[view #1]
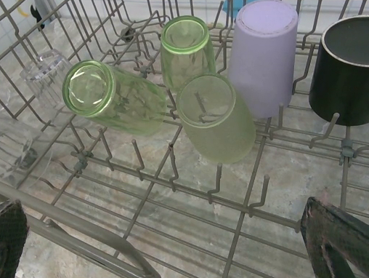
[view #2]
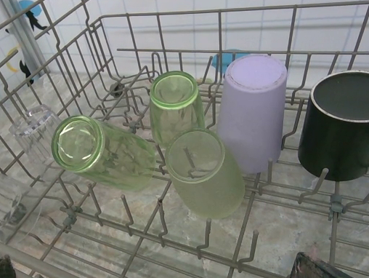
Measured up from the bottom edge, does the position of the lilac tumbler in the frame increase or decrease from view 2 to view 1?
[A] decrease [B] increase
[B]
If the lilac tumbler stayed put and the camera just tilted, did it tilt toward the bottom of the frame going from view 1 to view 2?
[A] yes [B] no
[B]
